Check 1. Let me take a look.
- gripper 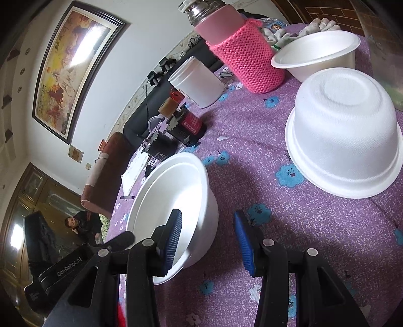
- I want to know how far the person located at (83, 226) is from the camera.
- 1.763 m
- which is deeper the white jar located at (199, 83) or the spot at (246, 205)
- the white jar located at (199, 83)
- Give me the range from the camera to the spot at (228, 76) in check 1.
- 0.333 m
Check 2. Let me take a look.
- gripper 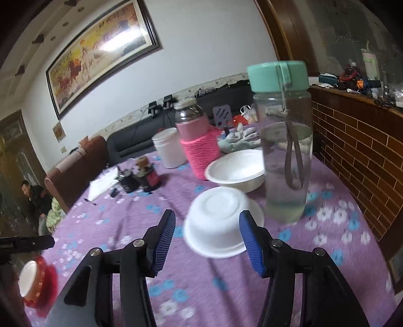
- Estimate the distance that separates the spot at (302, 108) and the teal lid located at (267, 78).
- 0.044 m
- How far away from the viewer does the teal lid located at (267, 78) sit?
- 0.115 m
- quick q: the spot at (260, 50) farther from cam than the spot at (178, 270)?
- yep
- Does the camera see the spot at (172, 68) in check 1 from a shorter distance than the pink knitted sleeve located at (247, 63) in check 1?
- nope
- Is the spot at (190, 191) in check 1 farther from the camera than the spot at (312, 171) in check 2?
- nope
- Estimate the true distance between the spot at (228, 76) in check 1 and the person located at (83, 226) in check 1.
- 2.665 m
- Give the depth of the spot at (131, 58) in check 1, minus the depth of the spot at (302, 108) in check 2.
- 0.950 m
